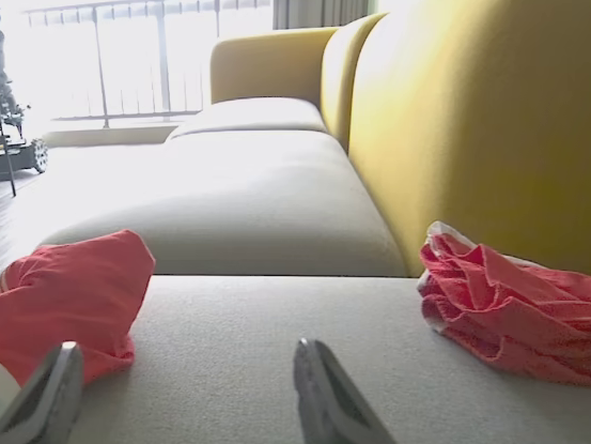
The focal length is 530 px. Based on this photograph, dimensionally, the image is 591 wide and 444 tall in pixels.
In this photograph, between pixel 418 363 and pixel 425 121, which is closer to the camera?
pixel 418 363

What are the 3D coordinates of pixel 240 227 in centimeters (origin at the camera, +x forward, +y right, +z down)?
(78.9, -7.9, 0.7)

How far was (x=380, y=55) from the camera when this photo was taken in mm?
1290

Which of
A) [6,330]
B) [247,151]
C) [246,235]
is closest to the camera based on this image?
[6,330]

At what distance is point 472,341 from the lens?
400 mm

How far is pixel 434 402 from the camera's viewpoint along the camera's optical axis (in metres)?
0.340

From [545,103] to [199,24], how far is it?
147.91 inches

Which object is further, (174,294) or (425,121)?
(425,121)

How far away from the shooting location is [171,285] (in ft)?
1.687

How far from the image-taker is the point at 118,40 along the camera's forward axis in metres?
4.052

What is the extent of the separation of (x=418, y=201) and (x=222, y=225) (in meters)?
0.274

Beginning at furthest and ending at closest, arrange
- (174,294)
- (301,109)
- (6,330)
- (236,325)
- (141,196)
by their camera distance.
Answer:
(301,109)
(141,196)
(174,294)
(236,325)
(6,330)

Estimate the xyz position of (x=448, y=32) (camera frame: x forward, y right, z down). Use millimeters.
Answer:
(775, 188, -236)

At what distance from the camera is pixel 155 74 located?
162.56 inches

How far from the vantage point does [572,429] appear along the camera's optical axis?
328mm

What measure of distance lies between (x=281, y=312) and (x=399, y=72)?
698 millimetres

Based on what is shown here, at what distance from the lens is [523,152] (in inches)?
26.45

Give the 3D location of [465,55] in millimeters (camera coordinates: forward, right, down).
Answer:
(696, 188, -186)

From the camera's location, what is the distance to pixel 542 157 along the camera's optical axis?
2.197 feet

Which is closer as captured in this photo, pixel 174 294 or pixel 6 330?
pixel 6 330

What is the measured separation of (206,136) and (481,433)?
145.7 centimetres

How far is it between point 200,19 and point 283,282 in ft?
12.746

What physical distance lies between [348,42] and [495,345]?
1.683 m
